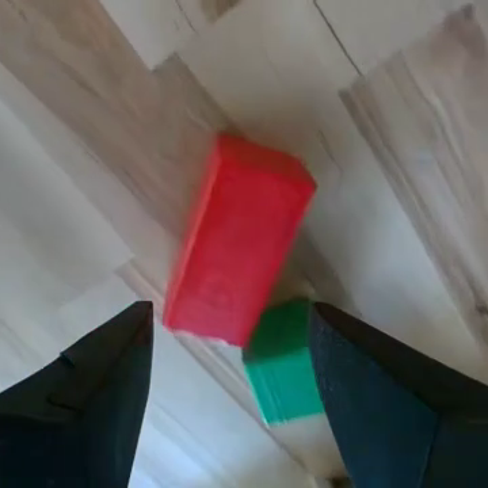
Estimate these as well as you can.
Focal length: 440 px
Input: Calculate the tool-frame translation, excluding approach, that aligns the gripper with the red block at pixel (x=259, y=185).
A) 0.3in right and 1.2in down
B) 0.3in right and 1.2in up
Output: B
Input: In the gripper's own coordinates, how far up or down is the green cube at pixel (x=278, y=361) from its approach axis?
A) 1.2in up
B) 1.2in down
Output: B
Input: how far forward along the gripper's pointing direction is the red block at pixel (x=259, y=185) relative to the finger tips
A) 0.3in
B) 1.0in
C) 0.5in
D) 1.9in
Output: B
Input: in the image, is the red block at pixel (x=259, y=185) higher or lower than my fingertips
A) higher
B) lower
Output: A
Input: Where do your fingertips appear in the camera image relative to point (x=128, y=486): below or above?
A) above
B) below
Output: A
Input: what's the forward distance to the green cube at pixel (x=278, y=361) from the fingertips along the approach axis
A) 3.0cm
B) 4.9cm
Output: A
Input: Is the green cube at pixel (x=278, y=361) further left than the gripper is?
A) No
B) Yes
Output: A
